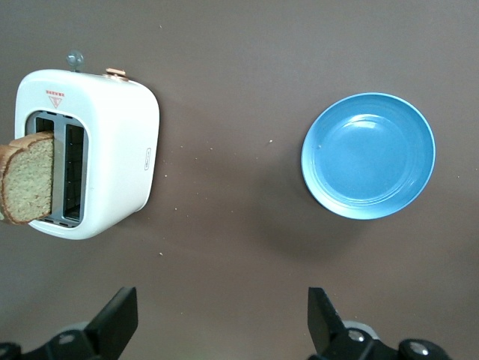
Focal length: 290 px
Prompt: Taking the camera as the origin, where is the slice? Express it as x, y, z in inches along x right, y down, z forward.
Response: (-9.9, -1.2, 13.2)

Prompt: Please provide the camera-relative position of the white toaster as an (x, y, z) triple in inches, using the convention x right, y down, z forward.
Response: (-6.7, -3.1, 13.9)

